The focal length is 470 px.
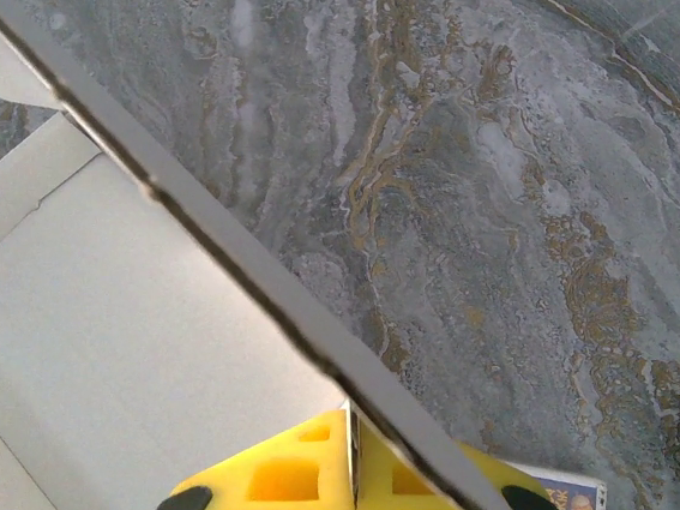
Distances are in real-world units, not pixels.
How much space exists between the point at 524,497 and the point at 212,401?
17.8 cm

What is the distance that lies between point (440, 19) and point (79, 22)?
0.206 metres

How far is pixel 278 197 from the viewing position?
0.761 feet

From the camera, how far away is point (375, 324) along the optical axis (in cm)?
21.2

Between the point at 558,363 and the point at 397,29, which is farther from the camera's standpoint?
the point at 397,29

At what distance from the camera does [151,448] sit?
8.38 inches

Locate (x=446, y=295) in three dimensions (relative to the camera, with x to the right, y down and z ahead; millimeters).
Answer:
(48, 18, 210)

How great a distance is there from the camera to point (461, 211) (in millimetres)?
216

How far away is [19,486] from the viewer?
217mm

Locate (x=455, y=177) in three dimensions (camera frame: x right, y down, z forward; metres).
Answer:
(0.054, -0.037, 0.220)

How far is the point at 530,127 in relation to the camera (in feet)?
0.716

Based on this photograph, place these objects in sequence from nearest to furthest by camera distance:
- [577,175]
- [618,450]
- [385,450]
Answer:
[385,450] < [618,450] < [577,175]

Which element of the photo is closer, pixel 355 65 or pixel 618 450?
pixel 618 450

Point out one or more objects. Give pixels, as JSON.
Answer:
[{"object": "cardboard side wall", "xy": [205, 228]}]

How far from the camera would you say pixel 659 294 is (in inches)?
7.68

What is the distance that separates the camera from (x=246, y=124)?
9.56 inches

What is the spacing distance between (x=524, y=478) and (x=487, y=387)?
14.2 centimetres

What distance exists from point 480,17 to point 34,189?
0.816 feet
